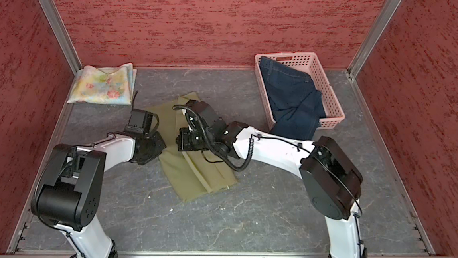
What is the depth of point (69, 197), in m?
0.476
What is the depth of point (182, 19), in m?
1.075
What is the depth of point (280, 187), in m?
0.916
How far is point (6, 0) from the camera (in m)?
0.829
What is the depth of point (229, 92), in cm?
116.1
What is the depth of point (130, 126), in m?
0.791
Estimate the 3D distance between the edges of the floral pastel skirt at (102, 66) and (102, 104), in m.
0.194
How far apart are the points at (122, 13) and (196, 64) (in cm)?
37.6
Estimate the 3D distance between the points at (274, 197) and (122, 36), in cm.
80.9
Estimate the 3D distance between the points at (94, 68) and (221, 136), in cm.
71.4
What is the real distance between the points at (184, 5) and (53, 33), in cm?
51.0
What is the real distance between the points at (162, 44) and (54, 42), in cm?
40.9
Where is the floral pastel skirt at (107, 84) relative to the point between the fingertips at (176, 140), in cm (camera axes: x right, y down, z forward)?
-29.5, -18.5, 24.3
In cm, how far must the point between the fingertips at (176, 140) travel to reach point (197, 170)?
11.6
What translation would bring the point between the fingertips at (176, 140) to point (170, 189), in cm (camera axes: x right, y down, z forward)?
-1.8, 15.3, -0.3
